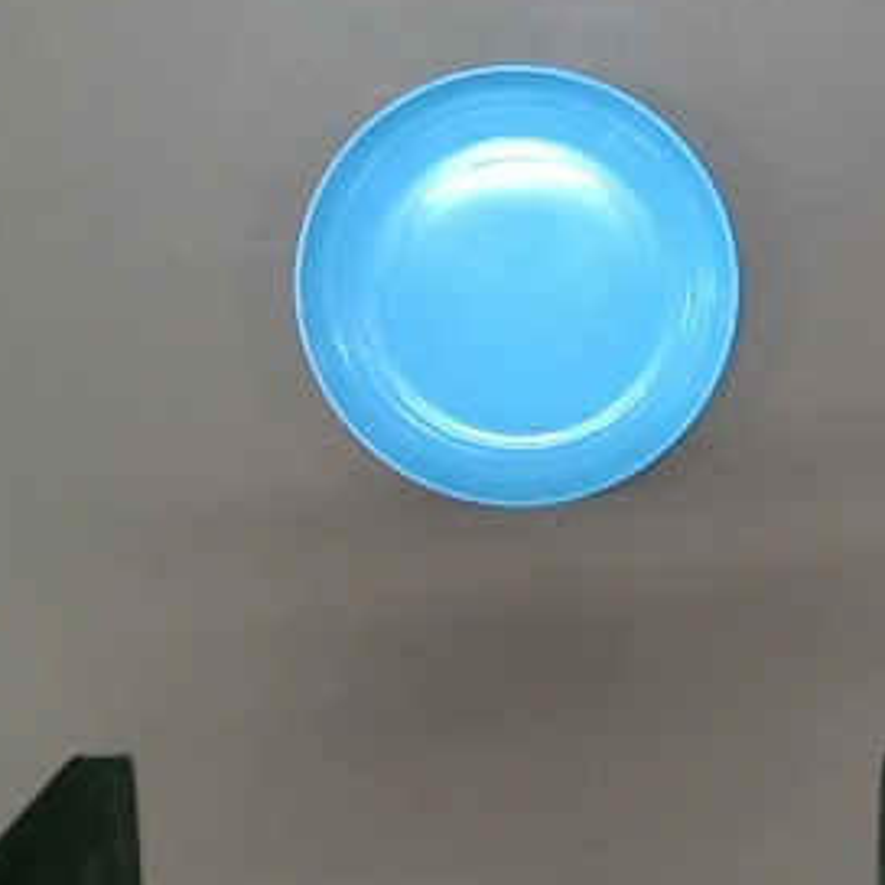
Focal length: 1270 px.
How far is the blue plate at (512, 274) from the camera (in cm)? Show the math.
True size ≈ 19.7 cm
Edge pixels: (297, 287), (736, 287)
Apparent size = 736 - 297 = 439 px
Distance = focal length × true size / apparent size = 1270 × 19.7 / 439 = 57.0 cm
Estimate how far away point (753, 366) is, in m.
0.593
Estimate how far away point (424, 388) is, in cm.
58.5
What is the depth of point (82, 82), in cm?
57.6
